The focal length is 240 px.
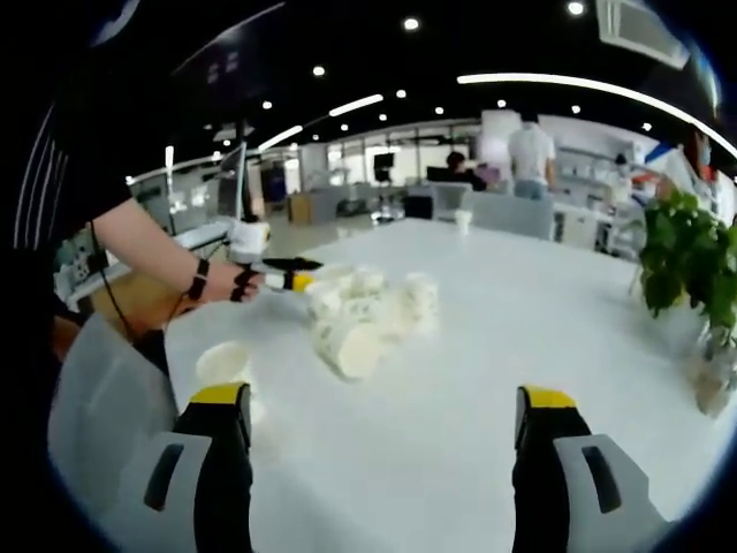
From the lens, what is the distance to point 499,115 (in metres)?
3.682

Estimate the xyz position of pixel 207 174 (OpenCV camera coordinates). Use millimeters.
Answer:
(-4049, -2477, 4247)

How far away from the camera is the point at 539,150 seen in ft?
5.451

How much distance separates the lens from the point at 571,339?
0.315 metres

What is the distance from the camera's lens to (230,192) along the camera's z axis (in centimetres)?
61.3

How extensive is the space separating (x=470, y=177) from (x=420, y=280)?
7.552ft

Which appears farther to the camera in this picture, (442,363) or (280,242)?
(280,242)

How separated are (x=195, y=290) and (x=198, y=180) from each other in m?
5.969

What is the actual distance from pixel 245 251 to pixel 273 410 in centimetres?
26.4

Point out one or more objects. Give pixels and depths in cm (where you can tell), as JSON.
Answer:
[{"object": "table", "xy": [484, 334], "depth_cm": 36.3}, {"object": "plant", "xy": [679, 265]}]

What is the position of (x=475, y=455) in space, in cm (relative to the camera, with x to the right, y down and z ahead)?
(9.3, 17.3, 18.3)

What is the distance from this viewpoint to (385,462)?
189 millimetres

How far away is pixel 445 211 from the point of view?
2.324 m

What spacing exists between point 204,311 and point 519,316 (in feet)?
2.232

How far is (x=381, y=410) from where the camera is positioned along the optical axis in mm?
251

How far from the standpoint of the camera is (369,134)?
16.683 ft

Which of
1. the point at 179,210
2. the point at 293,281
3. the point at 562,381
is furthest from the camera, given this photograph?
the point at 179,210

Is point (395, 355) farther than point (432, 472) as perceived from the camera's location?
Yes
